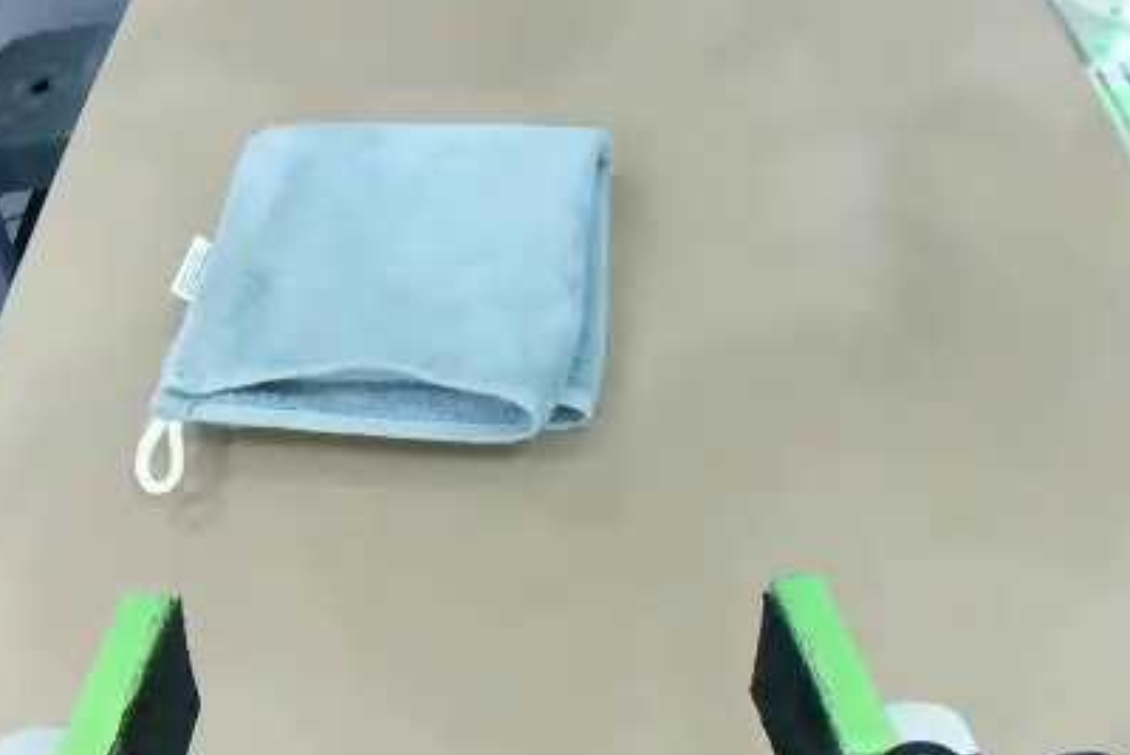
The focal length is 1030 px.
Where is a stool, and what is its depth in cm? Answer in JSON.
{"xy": [29, 97], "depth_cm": 136.8}
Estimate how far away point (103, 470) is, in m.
0.425
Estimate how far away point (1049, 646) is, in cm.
33.3
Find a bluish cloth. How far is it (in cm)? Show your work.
Position in the image: (405, 284)
Edge pixels: (203, 273), (607, 288)
Size in pixels = √((607 − 203)² + (288 − 273)²) = 404 px
True size ≈ 19.0 cm
Distance = focal length × true size / size in pixels = 1030 × 19.0 / 404 = 48.4 cm
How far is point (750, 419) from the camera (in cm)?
40.7
